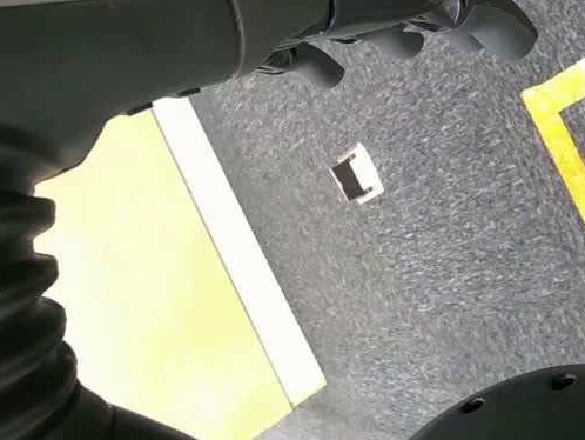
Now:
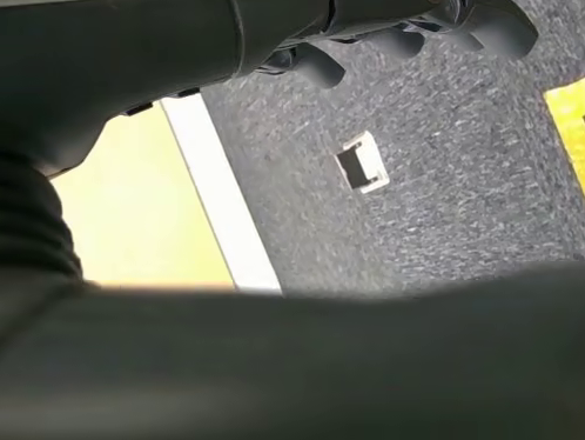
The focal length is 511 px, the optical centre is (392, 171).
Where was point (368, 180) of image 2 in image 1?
[363, 191]
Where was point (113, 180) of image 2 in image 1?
[118, 208]
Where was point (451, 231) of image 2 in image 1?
[446, 233]
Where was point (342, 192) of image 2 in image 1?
[340, 204]
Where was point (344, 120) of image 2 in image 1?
[337, 134]
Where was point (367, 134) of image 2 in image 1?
[359, 146]
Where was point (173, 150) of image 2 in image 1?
[175, 175]
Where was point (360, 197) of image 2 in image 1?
[357, 207]
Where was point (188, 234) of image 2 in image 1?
[194, 257]
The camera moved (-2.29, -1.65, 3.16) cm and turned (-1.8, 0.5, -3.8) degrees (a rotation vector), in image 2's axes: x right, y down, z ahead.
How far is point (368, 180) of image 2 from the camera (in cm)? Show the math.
Match in image 1: (363, 191)
Lens distortion: small
With the camera's turn undone = (363, 191) rotated by (1.8, -0.5, 3.8) degrees = (358, 173)
Parallax in x = 358 - 368 = -10 px
Pixels from centre = 358 - 392 = -34 px
Depth = (focal length × move right - pixels from centre × move ahead) / parallax = (511 × (-2.29) - (-34) × 3.16) / (-10) = (-1170.19 - (-107.44)) / (-10) = -1062.75 / (-10) = 106.3 cm
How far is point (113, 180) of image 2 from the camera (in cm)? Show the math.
Match in image 1: (118, 208)
Lens distortion: small
With the camera's turn undone = (118, 208) rotated by (1.8, -0.5, 3.8) degrees = (111, 174)
Parallax in y = 174 - 180 = -6 px, too small to triangulate
Estimated depth ≈ 141.0 cm
